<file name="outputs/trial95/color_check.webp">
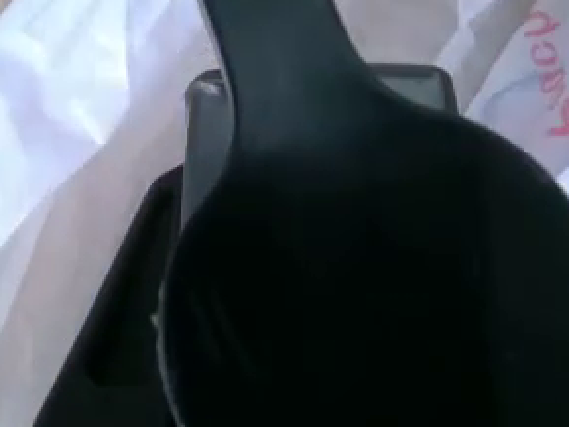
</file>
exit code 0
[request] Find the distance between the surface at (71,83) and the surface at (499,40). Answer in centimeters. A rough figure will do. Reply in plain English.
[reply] Just about 20 cm.
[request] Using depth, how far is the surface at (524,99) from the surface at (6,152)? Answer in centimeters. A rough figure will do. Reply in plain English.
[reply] ~20 cm
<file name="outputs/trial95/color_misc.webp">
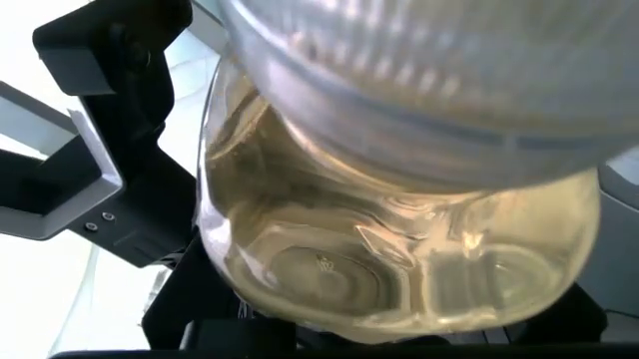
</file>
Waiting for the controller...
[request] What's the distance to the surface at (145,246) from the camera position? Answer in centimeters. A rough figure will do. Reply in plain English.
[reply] The surface at (145,246) sits about 24 cm away.
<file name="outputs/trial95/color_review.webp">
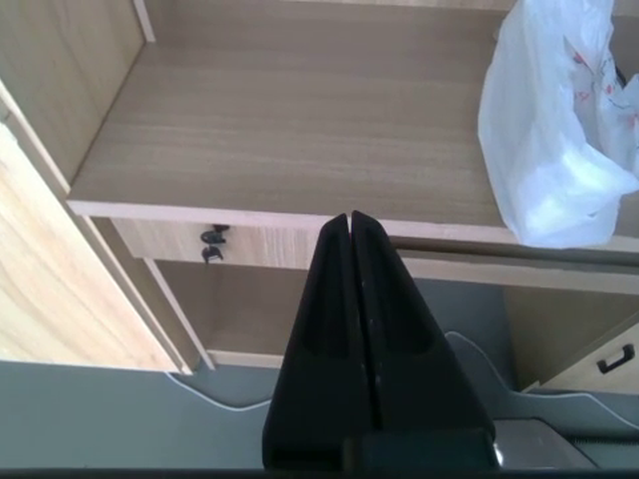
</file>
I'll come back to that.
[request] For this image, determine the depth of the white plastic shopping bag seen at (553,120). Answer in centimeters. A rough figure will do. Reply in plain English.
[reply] Somewhere near 41 cm.
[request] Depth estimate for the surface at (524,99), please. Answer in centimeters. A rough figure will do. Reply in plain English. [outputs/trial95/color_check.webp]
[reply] The surface at (524,99) sits about 26 cm away.
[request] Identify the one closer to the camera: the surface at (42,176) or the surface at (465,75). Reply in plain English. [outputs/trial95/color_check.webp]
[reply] The surface at (42,176) is closer.
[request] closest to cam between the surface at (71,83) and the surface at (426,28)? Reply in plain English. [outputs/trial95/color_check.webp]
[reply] That's the surface at (71,83).
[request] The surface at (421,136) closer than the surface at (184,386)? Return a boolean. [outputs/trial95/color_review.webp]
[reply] True
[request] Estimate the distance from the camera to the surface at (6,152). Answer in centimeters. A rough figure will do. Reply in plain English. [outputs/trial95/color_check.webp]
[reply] Depth: 13 cm.
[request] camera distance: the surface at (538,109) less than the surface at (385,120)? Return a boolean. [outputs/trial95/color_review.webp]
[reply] True
